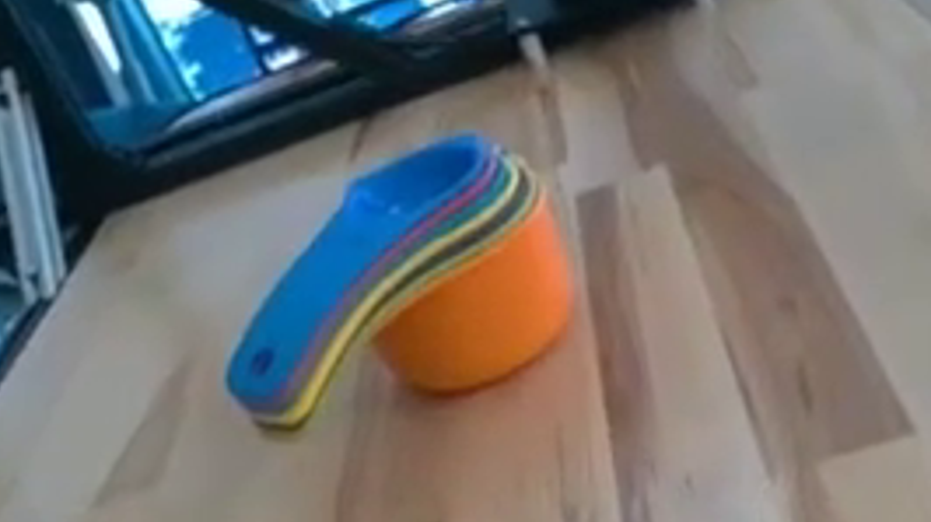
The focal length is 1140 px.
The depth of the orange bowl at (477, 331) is 15.8in.
